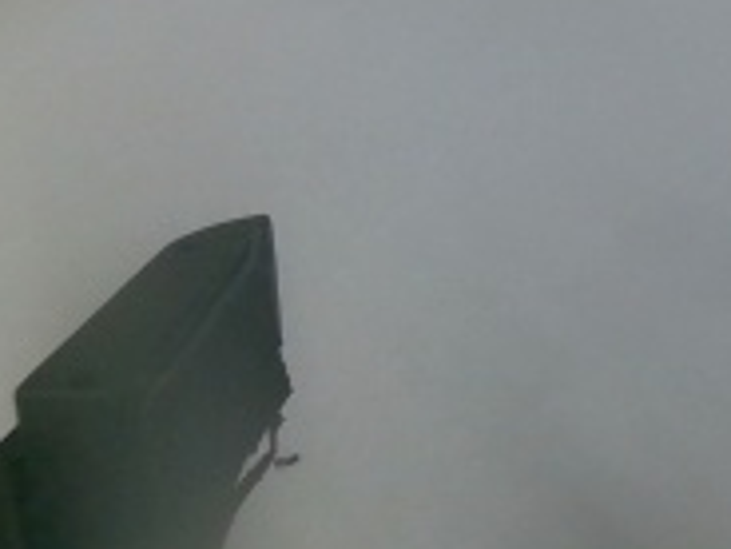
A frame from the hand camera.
> How far away does the surface at 339,360 sit from the point where this was shot?
approximately 181 mm
> How far away does the surface at 713,332 sit from the point where this was shot?
approximately 172 mm
> How far away does the surface at 617,200 sit from the point where this was shot?
approximately 198 mm
> How far away does the surface at 156,360 sit from the point where this was shot?
approximately 74 mm
> How far away does the surface at 236,236 sit from the point where this was shot?
approximately 95 mm
> How far away does the surface at 435,244 sit from the point where this was shot?
approximately 196 mm
> Estimate depth: the surface at 49,483.
approximately 73 mm
> dist the surface at 49,483 to the surface at 339,360?
approximately 110 mm
